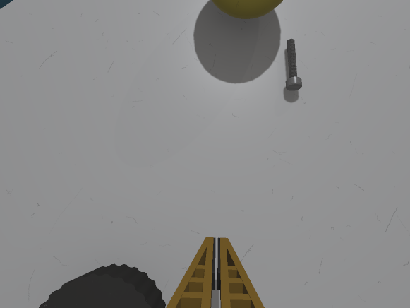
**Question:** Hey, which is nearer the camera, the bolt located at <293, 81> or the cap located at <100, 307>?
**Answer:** cap

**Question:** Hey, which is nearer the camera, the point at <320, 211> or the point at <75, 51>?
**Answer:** point at <320, 211>

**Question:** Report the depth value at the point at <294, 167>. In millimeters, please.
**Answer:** 149

